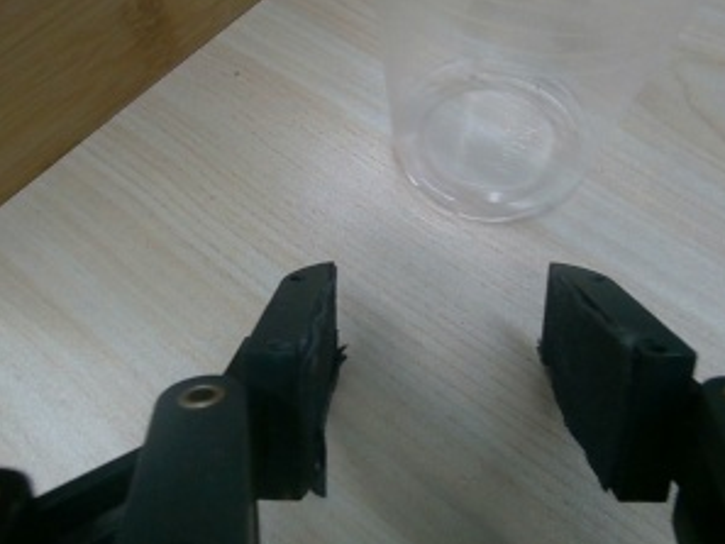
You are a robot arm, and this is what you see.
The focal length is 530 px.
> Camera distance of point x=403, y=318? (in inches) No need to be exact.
5 inches
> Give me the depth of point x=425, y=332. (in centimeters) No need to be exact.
11 centimeters
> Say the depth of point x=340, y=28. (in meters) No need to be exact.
0.16 meters
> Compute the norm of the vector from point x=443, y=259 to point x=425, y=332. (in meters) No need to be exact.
0.02 meters
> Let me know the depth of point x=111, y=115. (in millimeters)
145 millimeters
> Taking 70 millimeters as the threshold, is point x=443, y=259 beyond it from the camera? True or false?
true
